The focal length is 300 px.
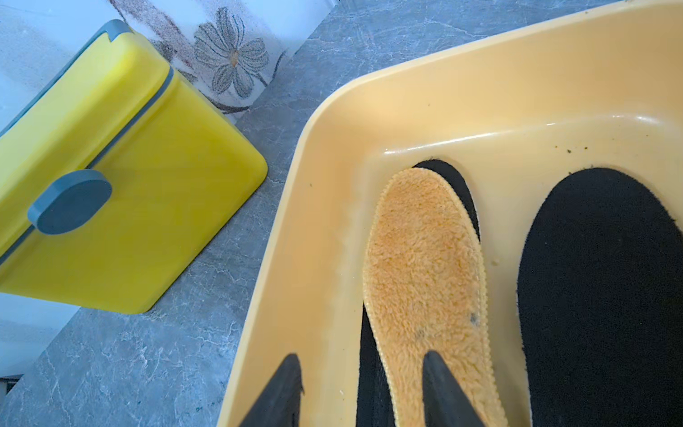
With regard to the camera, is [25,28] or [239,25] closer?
[25,28]

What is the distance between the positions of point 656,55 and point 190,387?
38.2 centimetres

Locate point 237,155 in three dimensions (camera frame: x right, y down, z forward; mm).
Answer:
(-101, -54, 303)

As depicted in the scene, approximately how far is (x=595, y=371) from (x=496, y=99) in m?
0.15

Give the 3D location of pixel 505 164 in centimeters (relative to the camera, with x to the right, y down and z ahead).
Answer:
(11.4, -3.2, 20.6)

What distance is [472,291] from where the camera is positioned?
0.544 ft

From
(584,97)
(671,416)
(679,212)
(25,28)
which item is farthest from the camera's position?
(25,28)

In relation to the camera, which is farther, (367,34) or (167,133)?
(367,34)

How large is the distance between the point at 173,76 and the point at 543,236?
28.4 cm

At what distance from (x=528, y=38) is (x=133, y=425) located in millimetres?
408

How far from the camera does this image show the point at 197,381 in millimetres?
269

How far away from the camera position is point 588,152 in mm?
183

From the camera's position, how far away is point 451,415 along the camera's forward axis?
0.07 meters

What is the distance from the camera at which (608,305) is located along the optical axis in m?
0.15

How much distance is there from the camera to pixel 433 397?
0.263ft

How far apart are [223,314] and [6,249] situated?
0.508ft

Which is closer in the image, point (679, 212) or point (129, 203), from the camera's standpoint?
point (679, 212)

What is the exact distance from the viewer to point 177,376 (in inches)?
11.10

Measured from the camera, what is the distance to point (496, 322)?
0.571ft

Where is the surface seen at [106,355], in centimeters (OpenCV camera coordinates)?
(-24.7, 13.8, 34.1)

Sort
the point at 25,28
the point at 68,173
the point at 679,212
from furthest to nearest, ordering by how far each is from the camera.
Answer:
the point at 25,28
the point at 68,173
the point at 679,212

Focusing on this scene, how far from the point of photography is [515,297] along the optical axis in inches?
6.88

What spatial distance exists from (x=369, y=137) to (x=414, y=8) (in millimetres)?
206
